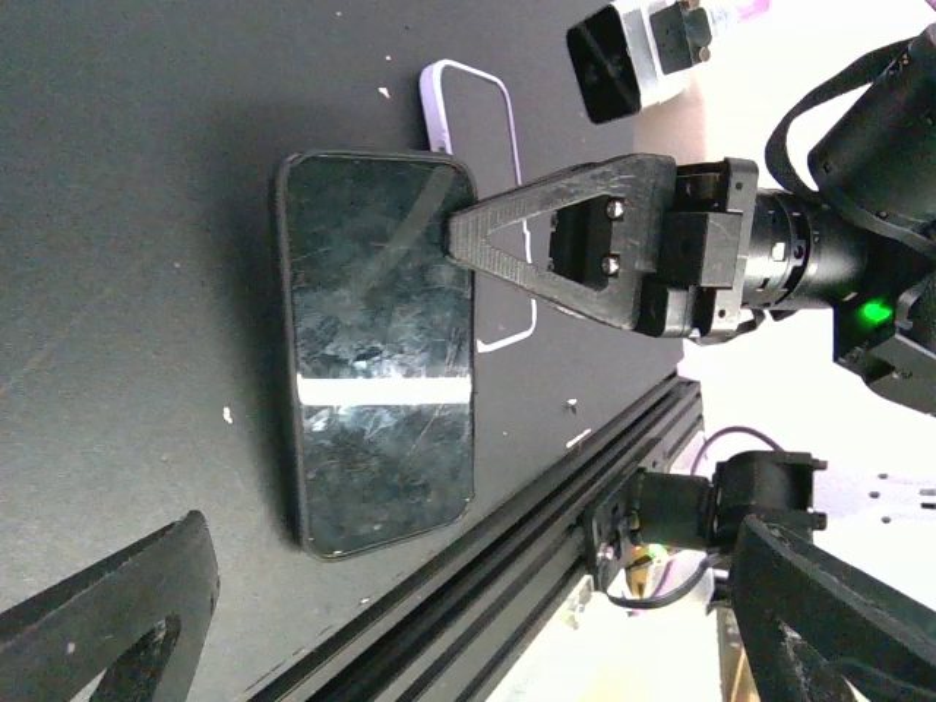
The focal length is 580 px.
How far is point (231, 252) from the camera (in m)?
0.200
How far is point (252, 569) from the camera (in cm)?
20.3
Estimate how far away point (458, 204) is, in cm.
21.8
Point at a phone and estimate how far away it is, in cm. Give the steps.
Pixel: (378, 303)
Edges: (372, 156), (398, 538)
Span in pixels = √((398 - 372)² + (538 - 156)²) = 383 px
Physical span ≈ 14.7 cm
Distance from the camera = focal length · physical span / span in pixels = 580 · 14.7 / 383 = 22.3 cm
